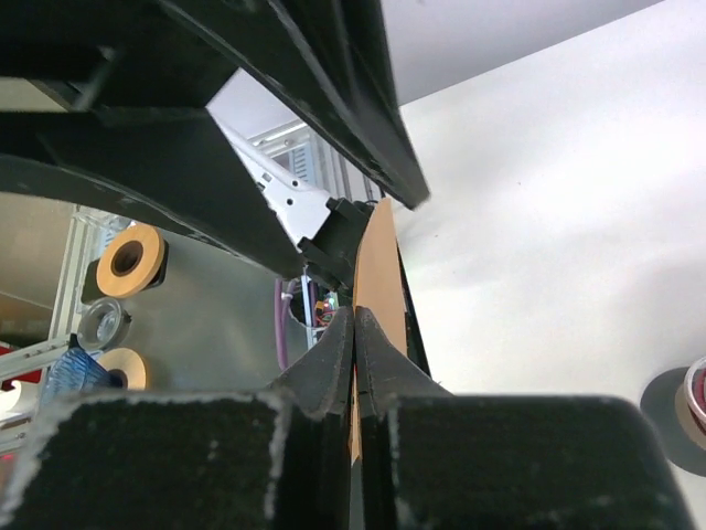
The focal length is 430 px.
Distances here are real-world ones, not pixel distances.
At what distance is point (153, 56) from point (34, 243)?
5.611ft

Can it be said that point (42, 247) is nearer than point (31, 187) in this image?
No

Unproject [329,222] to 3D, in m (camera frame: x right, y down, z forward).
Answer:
(-0.027, -0.042, 0.404)

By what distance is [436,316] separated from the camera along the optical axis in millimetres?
496

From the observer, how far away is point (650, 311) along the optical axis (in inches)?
16.61

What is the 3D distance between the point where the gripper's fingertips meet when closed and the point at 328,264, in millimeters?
256

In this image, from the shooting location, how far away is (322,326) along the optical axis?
0.536 metres

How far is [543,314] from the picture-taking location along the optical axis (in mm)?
456

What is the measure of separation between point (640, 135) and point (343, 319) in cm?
52.7

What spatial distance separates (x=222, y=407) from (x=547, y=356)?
0.461 metres

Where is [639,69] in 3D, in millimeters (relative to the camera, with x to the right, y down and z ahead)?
(352, -248, 533)

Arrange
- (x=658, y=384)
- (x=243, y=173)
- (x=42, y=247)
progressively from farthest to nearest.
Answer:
(x=42, y=247) → (x=658, y=384) → (x=243, y=173)

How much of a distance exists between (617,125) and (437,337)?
33.5 centimetres

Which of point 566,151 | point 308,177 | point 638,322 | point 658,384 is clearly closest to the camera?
point 658,384

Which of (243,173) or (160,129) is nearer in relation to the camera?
(160,129)

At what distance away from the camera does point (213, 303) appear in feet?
1.993

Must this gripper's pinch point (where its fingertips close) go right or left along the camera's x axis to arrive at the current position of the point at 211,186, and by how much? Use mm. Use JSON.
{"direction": "left", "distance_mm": 52}

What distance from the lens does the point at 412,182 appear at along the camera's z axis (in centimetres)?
13.1

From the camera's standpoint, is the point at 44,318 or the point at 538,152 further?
the point at 44,318

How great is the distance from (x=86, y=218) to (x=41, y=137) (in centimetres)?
78.9

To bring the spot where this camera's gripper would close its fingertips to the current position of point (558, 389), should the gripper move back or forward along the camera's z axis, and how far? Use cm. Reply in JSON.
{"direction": "forward", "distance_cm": 27.3}

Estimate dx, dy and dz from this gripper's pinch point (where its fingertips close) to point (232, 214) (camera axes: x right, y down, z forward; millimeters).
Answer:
(-45, -36, 9)

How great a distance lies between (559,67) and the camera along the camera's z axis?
0.575 metres

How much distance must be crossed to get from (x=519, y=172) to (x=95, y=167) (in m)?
0.500

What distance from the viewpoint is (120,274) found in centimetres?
64.9

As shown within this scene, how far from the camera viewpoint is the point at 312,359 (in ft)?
0.318

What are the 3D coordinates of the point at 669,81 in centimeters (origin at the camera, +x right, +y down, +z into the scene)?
(37.4, -22.4, 51.3)
